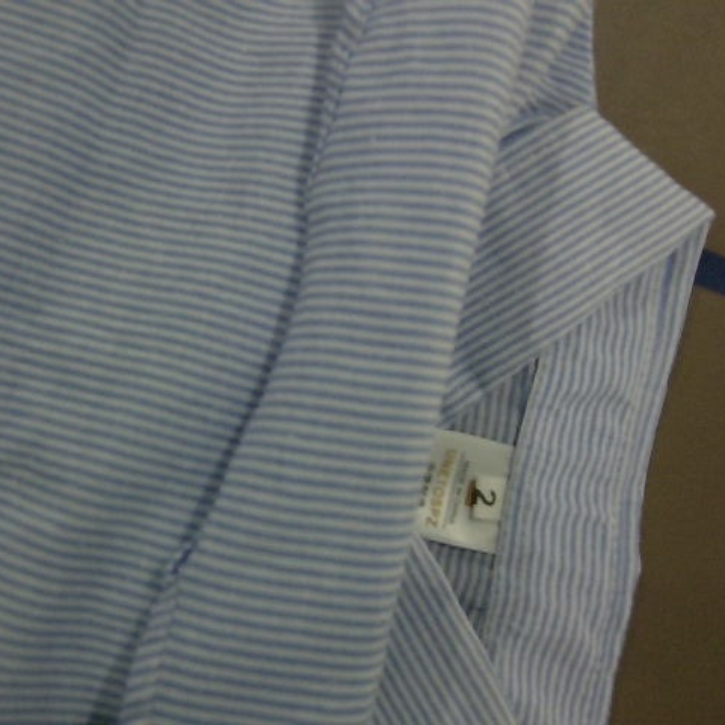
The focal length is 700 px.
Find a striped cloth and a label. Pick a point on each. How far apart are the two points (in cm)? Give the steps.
Striped cloth: pixel (148, 280), depth ≈ 14.9 cm
Label: pixel (464, 482), depth ≈ 16.1 cm
Gap across the image ≈ 8.4 cm
Depth gap = 16.1 - 14.9 = 1.2 cm
Total distance = √(gap across the image² + depth gap²) = √(8.4² + 1.2²) = 8.5 cm
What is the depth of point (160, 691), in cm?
13.6
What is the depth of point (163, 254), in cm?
15.1
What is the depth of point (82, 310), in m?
0.147
